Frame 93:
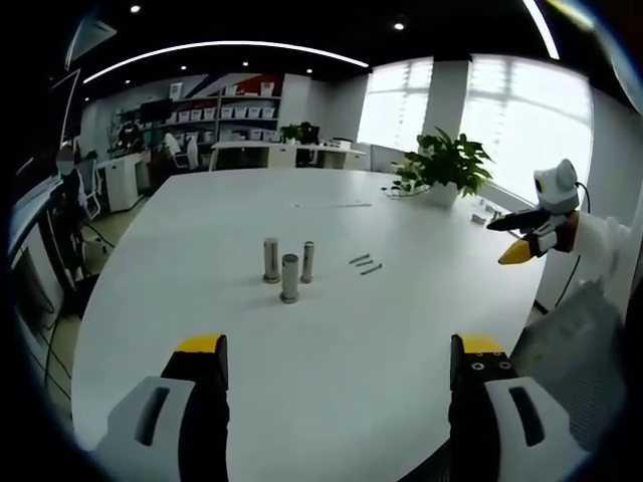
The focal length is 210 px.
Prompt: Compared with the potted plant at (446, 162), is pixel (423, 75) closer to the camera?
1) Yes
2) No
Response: 2)

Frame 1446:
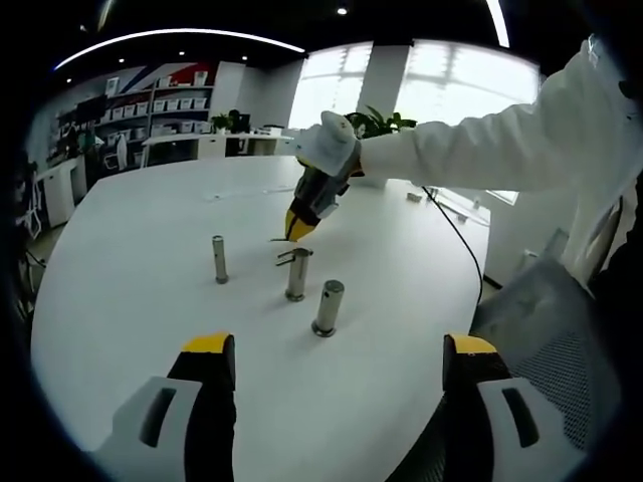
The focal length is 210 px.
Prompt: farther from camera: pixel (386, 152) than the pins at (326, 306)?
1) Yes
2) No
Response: 1)

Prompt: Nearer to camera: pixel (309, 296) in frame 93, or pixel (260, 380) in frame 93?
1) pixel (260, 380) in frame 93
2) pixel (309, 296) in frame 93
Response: 1)

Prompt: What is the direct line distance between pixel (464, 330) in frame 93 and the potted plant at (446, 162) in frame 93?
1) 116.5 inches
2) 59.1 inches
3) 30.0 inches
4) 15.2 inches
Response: 3)

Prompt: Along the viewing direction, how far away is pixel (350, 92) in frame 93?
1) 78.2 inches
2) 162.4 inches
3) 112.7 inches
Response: 2)

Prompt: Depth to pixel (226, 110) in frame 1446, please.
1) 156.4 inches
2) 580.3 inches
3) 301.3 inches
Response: 1)

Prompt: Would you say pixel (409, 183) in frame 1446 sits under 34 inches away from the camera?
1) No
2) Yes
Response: 1)

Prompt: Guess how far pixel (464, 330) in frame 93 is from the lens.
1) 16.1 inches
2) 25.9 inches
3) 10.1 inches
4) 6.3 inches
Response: 3)

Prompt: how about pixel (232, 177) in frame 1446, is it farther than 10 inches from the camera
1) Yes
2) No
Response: 1)

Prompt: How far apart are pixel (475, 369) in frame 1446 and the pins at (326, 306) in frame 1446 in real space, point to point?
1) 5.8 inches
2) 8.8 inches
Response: 1)

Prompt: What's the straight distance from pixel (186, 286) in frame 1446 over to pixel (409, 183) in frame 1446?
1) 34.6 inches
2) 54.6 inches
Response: 2)

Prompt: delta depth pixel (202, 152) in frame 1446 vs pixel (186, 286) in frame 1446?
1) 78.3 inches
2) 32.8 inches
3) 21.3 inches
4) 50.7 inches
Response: 1)

